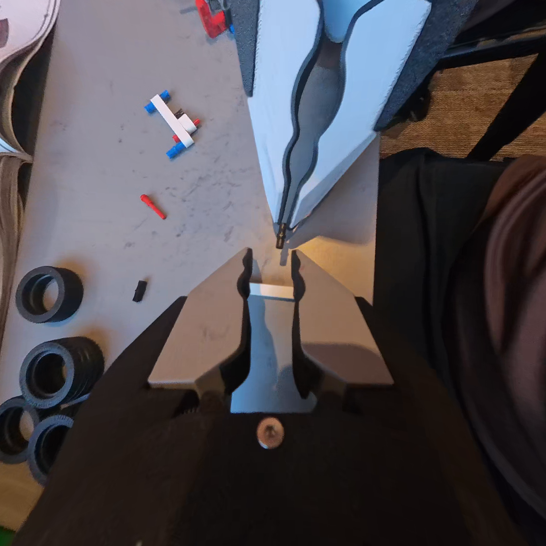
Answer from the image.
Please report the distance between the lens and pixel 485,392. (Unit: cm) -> 17.9cm
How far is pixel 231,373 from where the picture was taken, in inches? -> 2.8in
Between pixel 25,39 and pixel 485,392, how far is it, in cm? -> 51.0cm
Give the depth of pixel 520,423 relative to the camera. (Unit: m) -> 0.155m
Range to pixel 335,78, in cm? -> 17.7cm
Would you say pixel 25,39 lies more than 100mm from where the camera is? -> yes
